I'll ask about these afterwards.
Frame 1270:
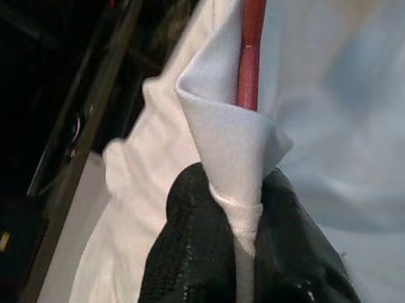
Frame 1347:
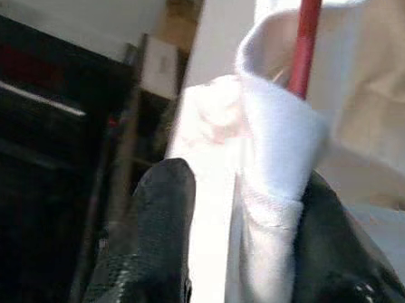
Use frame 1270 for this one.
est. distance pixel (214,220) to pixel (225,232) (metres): 0.003
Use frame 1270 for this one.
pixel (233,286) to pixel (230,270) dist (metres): 0.003
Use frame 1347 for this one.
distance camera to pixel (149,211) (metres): 0.067
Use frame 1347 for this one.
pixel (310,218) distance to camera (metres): 0.064
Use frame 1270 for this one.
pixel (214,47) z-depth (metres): 0.072
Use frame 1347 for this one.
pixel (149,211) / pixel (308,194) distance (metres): 0.030
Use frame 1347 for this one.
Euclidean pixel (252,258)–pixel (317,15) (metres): 0.047
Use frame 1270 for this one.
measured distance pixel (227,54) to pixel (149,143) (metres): 0.499
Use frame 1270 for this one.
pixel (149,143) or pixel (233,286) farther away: pixel (149,143)
